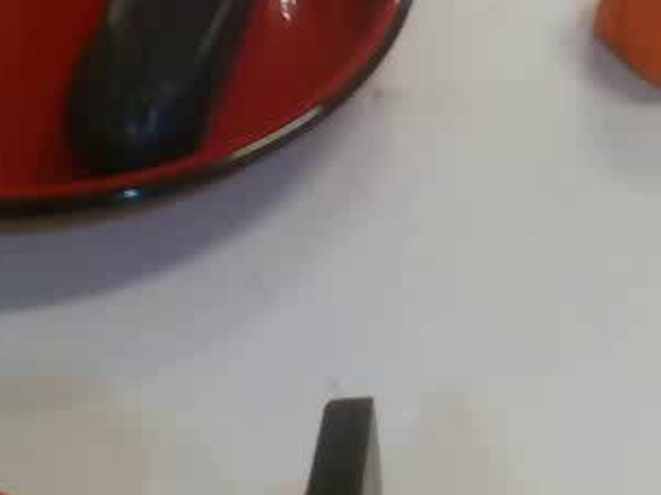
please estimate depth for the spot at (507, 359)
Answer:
373 mm, roughly.
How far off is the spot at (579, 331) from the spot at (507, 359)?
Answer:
Best guess: 25 mm.
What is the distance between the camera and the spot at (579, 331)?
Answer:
The spot at (579, 331) sits about 380 mm away.
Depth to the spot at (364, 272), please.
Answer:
387 mm or so.
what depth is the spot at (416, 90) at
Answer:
Somewhere near 435 mm.
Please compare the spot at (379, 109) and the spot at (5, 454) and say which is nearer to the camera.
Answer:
The spot at (5, 454) sits closer.
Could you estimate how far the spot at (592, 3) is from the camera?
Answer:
469 mm from the camera.
